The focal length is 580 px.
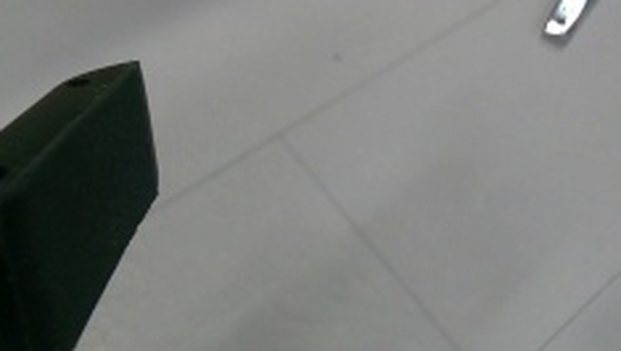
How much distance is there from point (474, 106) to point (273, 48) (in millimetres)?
69

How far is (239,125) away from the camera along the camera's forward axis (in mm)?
177

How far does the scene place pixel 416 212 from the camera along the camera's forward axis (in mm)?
162

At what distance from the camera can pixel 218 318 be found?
15.0 cm

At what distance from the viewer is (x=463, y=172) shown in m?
0.17

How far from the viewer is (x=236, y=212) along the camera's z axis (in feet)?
0.54

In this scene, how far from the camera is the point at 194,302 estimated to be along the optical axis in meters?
0.15

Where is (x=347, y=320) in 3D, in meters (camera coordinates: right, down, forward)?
(0.010, 0.037, 0.149)

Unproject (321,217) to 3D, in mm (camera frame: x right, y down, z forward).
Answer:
(3, 12, 162)

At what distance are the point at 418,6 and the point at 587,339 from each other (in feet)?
0.40

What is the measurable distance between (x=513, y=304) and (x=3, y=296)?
0.12 meters

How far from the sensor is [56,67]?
190 millimetres

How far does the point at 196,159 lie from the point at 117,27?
6.1 cm

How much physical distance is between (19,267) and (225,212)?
95 mm

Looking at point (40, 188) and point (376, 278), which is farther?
point (376, 278)

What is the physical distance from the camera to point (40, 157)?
2.82 inches

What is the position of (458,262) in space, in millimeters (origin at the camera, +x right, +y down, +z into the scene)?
(41, 24, 155)

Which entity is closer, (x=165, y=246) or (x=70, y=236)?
(x=70, y=236)

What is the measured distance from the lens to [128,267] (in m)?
0.16

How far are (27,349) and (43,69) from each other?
139 mm

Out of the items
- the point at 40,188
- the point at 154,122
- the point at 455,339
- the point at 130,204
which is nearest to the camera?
the point at 40,188

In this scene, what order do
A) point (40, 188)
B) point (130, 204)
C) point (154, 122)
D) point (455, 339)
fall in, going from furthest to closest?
point (154, 122)
point (455, 339)
point (130, 204)
point (40, 188)
